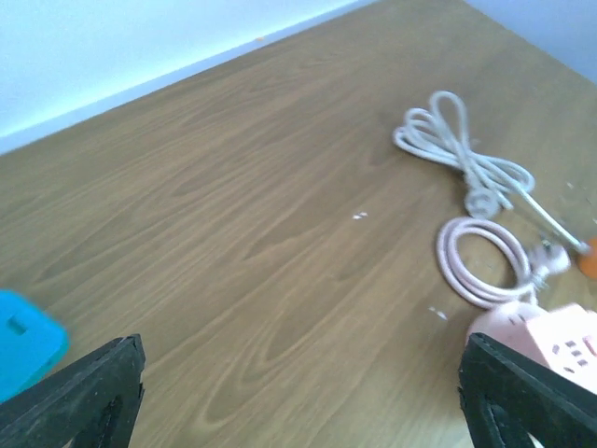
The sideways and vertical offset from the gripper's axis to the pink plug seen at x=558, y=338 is 0.18 m to the right and 0.10 m down.
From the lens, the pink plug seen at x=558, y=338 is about 0.25 m away.
